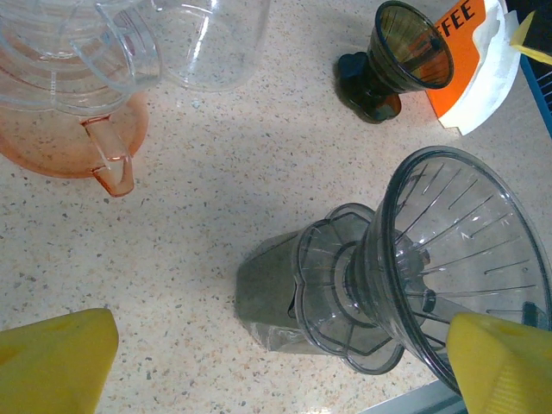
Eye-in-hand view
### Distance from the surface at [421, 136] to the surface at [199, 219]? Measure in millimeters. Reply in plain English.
It's about 314 millimetres.

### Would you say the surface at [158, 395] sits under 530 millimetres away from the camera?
yes

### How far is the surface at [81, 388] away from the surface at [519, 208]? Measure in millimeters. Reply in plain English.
I get 191 millimetres.

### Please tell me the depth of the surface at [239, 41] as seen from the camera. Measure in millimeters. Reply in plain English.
It's roughly 347 millimetres from the lens.

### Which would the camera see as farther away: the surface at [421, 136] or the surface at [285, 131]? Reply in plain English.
The surface at [421, 136], by depth.

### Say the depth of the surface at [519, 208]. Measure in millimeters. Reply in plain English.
Roughly 163 millimetres from the viewpoint.

